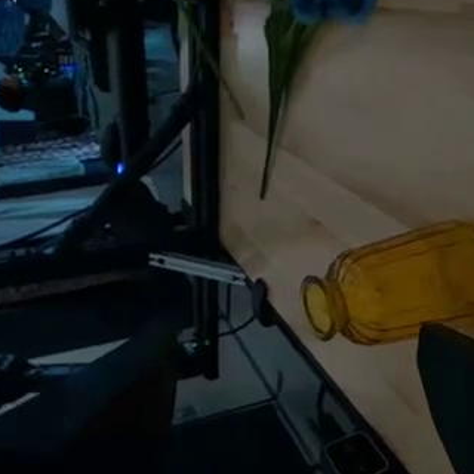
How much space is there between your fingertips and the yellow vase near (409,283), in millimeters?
~164 millimetres.
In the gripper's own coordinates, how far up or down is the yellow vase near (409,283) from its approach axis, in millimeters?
Down 47 millimetres.
